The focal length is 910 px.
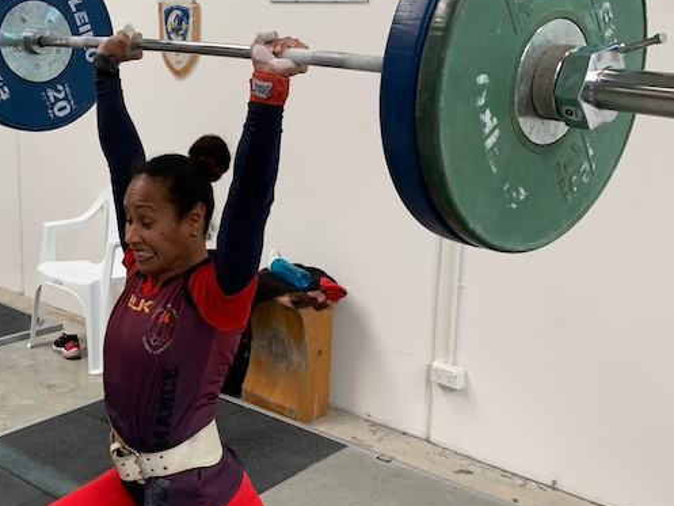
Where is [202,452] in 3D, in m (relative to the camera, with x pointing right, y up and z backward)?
(-0.22, -0.33, -1.49)

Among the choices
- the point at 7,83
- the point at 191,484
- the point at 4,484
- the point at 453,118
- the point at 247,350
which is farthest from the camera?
the point at 247,350

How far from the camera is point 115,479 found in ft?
5.10

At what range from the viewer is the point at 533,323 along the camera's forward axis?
9.01 ft

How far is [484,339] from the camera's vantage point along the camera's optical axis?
2.86 meters

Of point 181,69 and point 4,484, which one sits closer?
point 4,484

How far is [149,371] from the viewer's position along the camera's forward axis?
4.78 ft

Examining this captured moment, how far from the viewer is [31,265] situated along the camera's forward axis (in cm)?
429

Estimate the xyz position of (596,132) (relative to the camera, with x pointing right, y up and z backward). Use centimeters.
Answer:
(39, 18, -141)

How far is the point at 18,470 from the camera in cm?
267

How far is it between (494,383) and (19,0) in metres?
1.76

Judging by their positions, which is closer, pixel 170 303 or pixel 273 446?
pixel 170 303

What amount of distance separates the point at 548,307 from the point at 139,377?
1550 millimetres

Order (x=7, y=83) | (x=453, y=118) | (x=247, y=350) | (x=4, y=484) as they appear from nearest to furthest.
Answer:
1. (x=453, y=118)
2. (x=7, y=83)
3. (x=4, y=484)
4. (x=247, y=350)

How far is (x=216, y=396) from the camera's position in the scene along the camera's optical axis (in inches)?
60.8

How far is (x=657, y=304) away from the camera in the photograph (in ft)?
8.23

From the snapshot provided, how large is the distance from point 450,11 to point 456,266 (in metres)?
1.82

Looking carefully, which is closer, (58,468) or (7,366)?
(58,468)

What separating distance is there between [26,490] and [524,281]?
157cm

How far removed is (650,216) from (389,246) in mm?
836

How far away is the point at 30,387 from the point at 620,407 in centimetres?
205

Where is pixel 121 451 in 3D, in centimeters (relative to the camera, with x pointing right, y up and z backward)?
(-36, -33, -150)

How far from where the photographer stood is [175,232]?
4.79 feet
